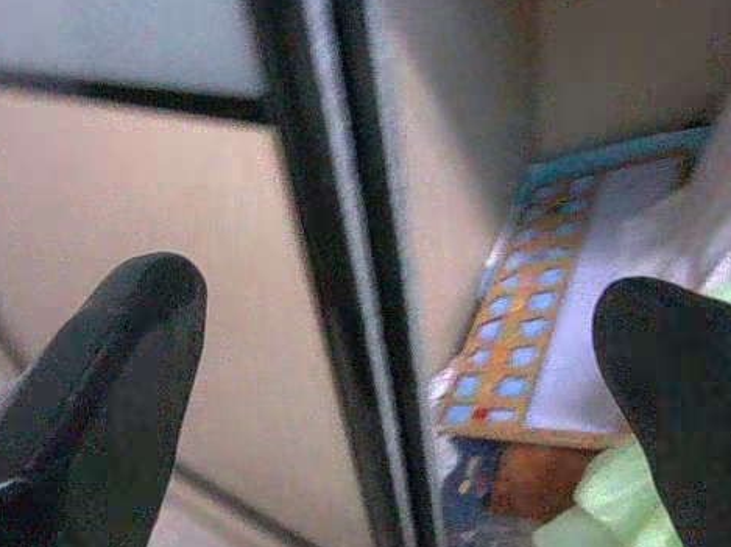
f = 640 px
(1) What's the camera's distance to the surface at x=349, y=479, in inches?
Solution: about 26.1 inches
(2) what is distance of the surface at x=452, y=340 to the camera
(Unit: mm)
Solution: about 793 millimetres
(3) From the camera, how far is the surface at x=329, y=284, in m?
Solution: about 0.475 metres
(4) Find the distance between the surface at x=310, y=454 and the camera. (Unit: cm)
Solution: about 68.5 centimetres
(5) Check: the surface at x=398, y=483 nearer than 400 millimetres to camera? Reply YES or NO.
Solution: NO
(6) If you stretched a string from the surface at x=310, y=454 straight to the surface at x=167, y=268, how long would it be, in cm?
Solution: about 62.6 centimetres
